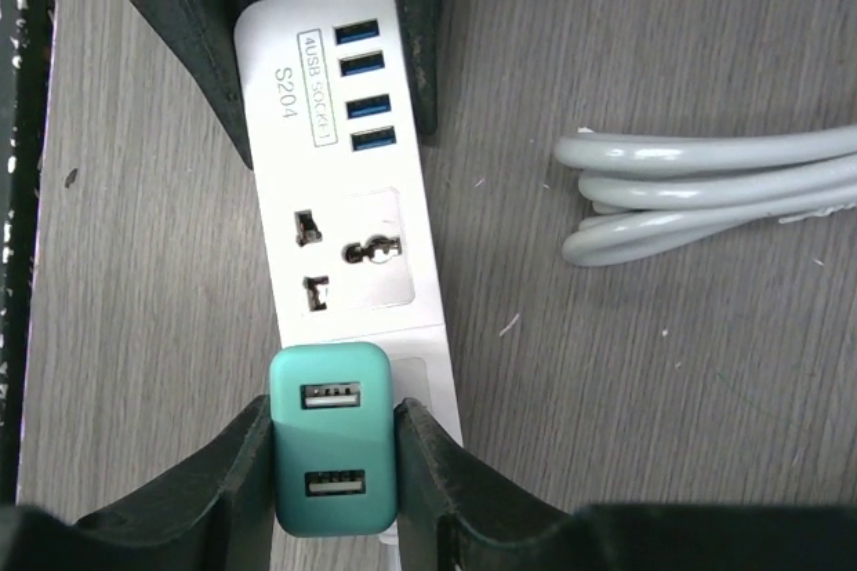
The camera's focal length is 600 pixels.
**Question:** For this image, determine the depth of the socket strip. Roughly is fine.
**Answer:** The depth is 172 mm.

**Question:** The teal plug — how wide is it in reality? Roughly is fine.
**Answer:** 24 mm

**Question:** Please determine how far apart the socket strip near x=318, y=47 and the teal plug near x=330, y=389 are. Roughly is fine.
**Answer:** I'd say 106 mm.

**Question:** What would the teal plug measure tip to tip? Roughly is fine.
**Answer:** It's about 40 mm long.

